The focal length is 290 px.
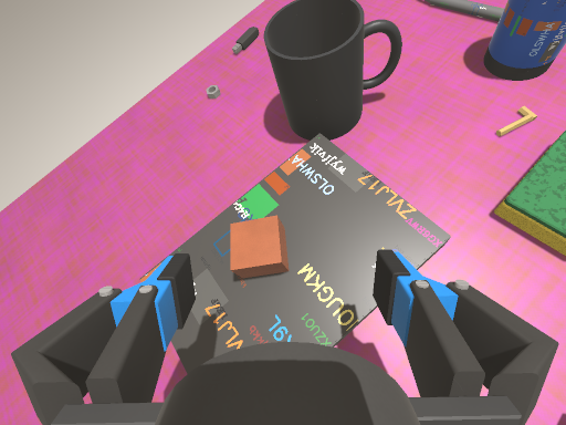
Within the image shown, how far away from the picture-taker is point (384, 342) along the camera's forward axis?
228 mm

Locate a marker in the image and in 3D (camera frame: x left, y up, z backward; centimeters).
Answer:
(470, 8), at (-22.0, 24.0, -34.5)

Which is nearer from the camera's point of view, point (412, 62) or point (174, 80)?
point (412, 62)

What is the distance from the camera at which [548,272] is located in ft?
0.73

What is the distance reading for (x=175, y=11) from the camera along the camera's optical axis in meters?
1.91

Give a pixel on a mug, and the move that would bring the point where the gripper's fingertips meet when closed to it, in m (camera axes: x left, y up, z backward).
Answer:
[331, 75], offset (-0.040, 0.147, -0.102)

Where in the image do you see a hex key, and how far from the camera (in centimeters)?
(520, 122), 27.4 centimeters

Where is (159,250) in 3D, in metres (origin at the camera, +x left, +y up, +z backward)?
(0.130, -0.040, -0.310)

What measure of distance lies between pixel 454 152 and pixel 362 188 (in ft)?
0.34

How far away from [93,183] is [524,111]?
0.49m

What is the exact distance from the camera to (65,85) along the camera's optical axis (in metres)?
1.83

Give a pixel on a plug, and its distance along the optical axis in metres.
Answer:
[245,39], 0.414 metres

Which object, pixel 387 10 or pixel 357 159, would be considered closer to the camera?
pixel 357 159

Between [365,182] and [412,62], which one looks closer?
[365,182]

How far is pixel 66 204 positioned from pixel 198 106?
0.683 ft

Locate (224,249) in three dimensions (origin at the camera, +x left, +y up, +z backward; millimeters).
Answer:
(53, -34, -269)

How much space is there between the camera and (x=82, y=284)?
1.030 ft

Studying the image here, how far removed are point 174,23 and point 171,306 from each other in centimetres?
221.2

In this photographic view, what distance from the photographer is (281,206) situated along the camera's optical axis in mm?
275

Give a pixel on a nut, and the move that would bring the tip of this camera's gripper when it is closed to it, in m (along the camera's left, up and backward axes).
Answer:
(212, 91), offset (0.095, 0.195, -0.251)

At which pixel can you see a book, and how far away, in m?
(321, 257), 0.245 m

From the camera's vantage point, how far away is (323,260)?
244 millimetres

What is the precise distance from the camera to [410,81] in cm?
33.1
